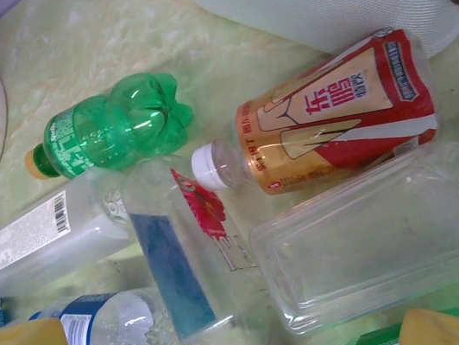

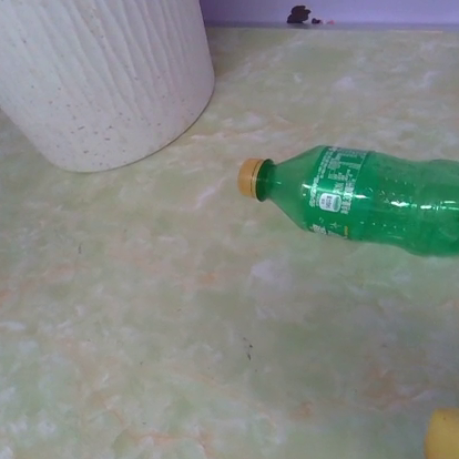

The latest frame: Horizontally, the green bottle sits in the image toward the right.
